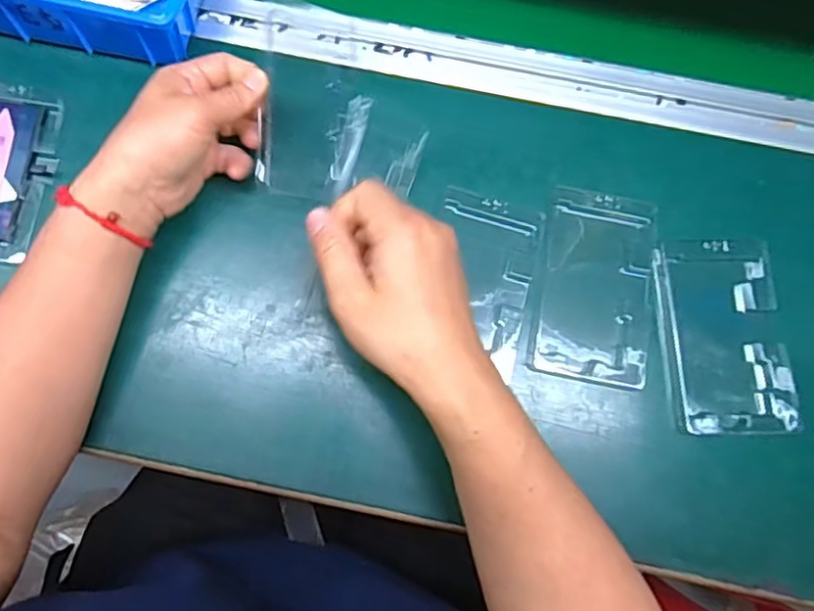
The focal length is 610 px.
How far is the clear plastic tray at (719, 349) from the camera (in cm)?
40.9
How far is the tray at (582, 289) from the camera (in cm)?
41.5
